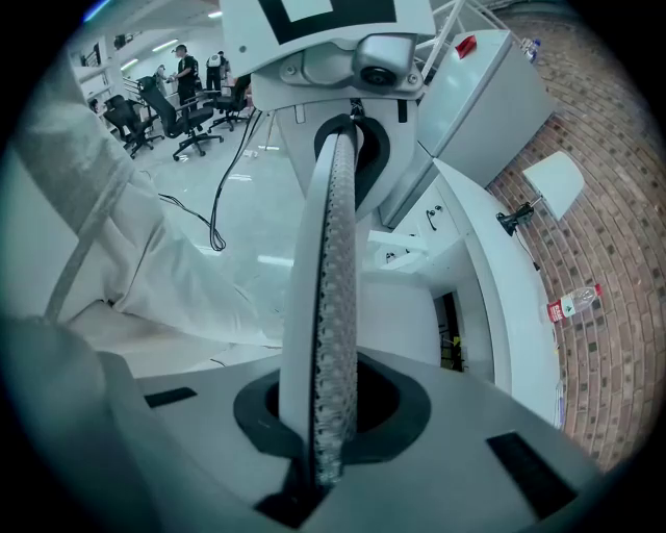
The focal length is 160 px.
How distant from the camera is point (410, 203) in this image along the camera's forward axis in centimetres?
101.2

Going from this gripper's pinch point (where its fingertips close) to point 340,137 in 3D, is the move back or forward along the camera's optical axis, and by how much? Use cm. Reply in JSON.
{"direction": "back", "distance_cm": 1.9}

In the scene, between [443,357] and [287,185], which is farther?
[287,185]

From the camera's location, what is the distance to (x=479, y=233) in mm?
336

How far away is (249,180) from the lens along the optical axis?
3.785 feet

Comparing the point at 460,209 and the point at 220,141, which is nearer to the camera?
the point at 460,209

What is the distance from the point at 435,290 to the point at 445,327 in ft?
1.253

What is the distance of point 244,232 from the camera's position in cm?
94.2

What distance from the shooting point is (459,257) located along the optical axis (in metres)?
0.529

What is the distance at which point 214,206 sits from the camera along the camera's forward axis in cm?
96.8

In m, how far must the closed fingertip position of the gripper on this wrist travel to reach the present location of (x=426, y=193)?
0.768

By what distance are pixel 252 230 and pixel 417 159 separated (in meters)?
1.175

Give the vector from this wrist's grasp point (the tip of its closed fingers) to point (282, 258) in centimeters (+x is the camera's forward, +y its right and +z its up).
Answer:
(82.7, -32.8, 11.5)

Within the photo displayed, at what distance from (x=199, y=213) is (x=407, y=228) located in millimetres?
1416

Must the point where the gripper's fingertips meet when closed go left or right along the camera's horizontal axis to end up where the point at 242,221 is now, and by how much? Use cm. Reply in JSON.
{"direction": "left", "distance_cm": 65.1}

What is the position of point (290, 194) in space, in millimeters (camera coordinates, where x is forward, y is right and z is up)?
(1185, -378, 613)

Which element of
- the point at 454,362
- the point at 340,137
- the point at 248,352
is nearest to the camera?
the point at 340,137

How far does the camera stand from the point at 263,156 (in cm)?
134.3

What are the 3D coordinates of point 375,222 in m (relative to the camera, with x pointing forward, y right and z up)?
(1.255, 0.320, 0.388)

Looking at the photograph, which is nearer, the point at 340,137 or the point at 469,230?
the point at 340,137

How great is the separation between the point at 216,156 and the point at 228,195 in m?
0.760

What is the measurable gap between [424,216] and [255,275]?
93.3cm

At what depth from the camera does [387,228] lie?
1.256 meters

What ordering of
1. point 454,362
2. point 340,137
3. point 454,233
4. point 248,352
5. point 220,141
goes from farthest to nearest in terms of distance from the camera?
point 220,141 → point 454,362 → point 248,352 → point 454,233 → point 340,137

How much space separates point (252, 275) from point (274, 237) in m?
0.288

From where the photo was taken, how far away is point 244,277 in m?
0.825

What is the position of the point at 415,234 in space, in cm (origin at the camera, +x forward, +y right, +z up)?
(68.0, 37.0, 16.0)
